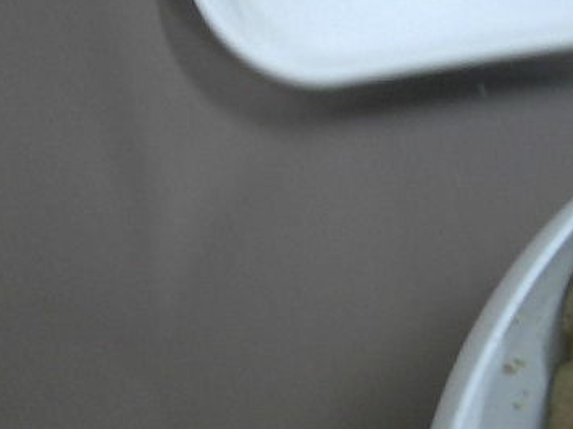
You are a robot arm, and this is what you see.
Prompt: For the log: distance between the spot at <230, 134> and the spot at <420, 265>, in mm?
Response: The distance is about 64 millimeters.

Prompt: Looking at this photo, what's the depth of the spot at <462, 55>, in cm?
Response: That's 21.8 centimeters.

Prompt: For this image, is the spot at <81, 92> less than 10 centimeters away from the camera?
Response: No.

